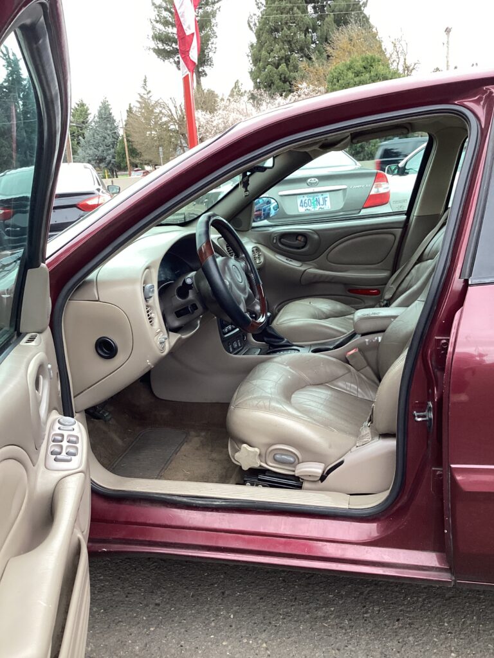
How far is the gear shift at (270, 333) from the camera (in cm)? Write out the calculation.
Edges: (267, 313), (295, 350)
Actual span ≈ 17.6 cm
Span in the image = √((295 - 267)² + (350 - 313)²) = 46 px
Focal length ≈ 590 px
Depth = focal length × actual span / span in the image = 590 × 17.6 / 46 = 225.7 cm
